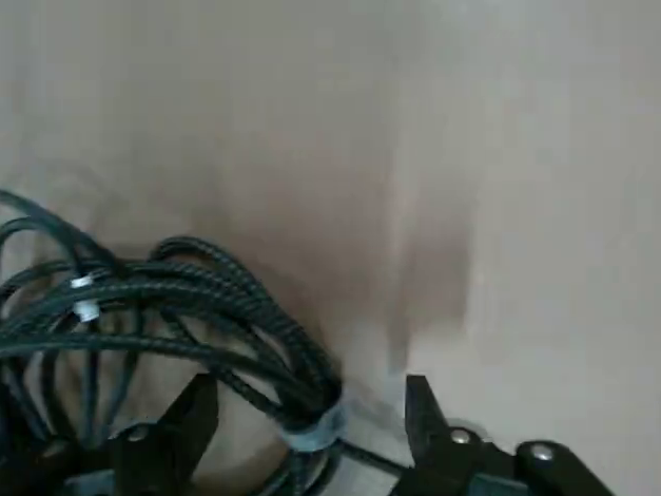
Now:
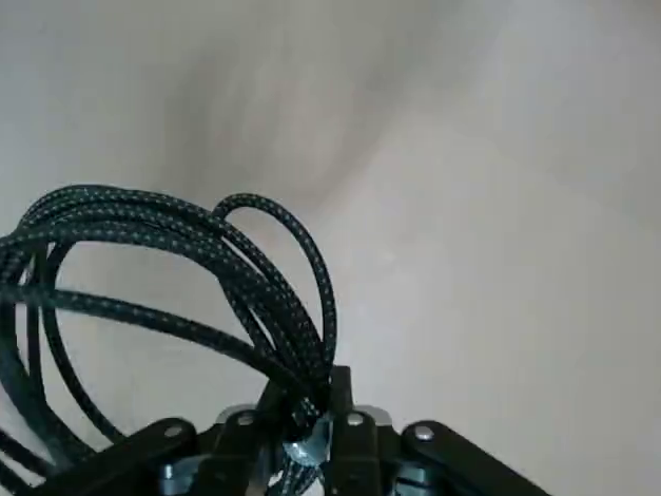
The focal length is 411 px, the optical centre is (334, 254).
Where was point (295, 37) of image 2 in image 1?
[257, 14]
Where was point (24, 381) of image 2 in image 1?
moved
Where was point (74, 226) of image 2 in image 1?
moved
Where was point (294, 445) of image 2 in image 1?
moved
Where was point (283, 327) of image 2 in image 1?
moved
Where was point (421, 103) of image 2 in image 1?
[562, 54]
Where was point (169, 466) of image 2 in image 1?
on the gripper
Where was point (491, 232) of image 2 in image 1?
out of view
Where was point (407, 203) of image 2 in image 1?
[592, 265]
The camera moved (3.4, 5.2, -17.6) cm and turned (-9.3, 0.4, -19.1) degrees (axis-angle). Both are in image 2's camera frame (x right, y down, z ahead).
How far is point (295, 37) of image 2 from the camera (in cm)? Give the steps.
In image 1: (257, 14)
Lens distortion: small
Corrected for the turn = (257, 14) rotated by (9.3, -0.4, 19.1) degrees = (349, -100)
Parallax in y = -100 - 37 = -137 px
Pixels from centre = -100 - 254 = -354 px
Depth = (focal length · move down - pixels from centre · move ahead) / parallax = (411 · 5.2 - (-354) · (-17.6)) / (-137) = (2137.2 - 6230.4) / (-137) = -4093.2 / (-137) = 29.9 cm
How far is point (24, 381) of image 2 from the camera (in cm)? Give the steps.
In image 1: it moved, so can't triangulate
Estimated depth ≈ 15.1 cm
